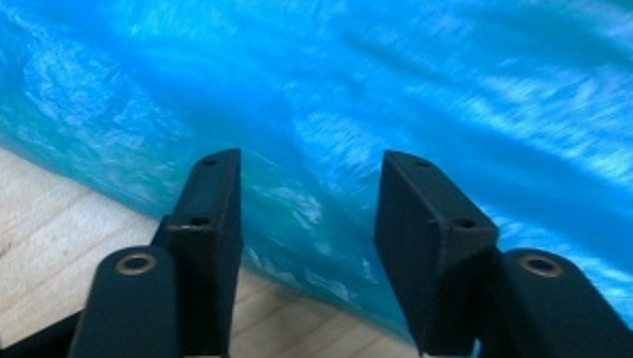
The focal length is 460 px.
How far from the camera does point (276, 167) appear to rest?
123 mm

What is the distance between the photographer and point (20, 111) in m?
0.119

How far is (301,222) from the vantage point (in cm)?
11.8

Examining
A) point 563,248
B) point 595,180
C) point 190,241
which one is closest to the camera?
point 190,241

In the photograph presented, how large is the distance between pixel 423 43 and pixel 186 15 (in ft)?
0.228

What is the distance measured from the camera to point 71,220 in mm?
119

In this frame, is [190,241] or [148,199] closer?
[190,241]

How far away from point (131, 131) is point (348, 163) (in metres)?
0.059

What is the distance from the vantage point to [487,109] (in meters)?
0.132

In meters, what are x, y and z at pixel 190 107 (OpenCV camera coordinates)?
(-0.035, -0.020, 0.124)

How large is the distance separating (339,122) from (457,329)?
66 millimetres

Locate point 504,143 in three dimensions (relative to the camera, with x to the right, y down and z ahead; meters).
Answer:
(0.048, -0.009, 0.124)

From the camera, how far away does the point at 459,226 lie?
7.5cm

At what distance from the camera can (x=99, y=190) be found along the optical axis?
120mm

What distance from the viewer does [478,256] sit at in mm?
76

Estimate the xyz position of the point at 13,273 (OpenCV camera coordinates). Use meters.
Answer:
(-0.080, 0.025, 0.114)

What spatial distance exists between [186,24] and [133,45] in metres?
0.017

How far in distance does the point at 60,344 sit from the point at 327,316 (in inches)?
2.59

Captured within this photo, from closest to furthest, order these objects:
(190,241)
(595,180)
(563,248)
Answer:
(190,241) → (563,248) → (595,180)

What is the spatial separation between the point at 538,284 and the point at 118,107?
10.6 centimetres

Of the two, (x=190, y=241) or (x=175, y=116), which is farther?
(x=175, y=116)

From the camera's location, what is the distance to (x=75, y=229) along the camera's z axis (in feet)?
0.387

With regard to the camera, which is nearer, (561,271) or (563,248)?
(561,271)
